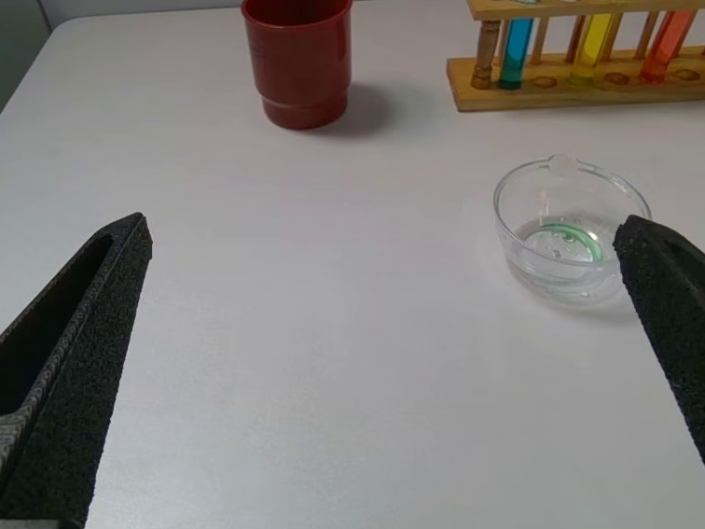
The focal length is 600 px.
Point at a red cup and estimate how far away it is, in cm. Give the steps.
Pixel: (297, 10)
Endpoints: (250, 54), (349, 54)
Span in pixels = 349 - 250 = 99 px
True span ≈ 7.3 cm
Distance from the camera = focal length × true span / span in pixels = 600 × 7.3 / 99 = 44.2 cm
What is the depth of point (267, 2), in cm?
46.5
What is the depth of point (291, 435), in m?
0.306
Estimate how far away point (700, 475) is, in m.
0.280
